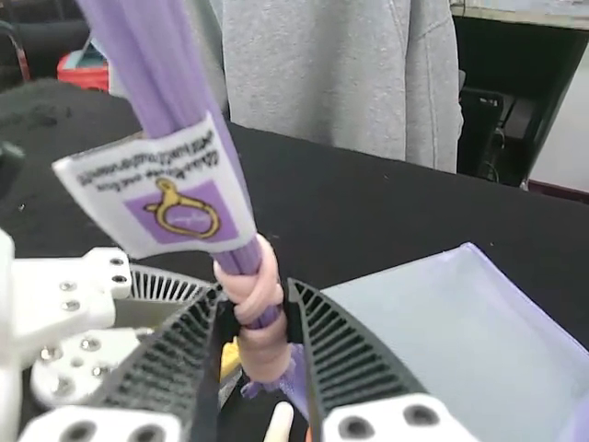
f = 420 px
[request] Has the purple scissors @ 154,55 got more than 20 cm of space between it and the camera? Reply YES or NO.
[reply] NO
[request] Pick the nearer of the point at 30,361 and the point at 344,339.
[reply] the point at 344,339
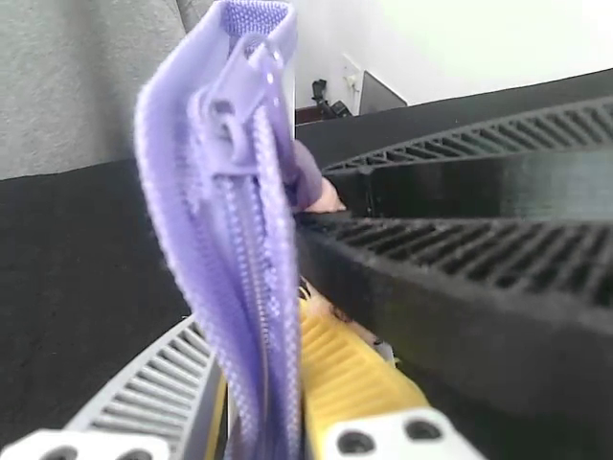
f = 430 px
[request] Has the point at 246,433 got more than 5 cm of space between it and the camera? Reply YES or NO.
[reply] YES
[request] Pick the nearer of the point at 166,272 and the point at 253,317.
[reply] the point at 253,317
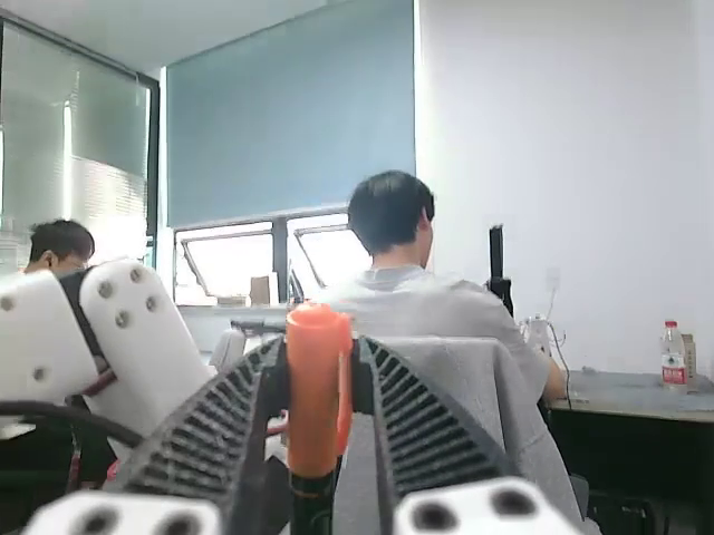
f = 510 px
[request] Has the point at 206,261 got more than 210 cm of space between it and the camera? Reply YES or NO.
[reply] YES
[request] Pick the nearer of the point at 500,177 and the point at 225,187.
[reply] the point at 500,177
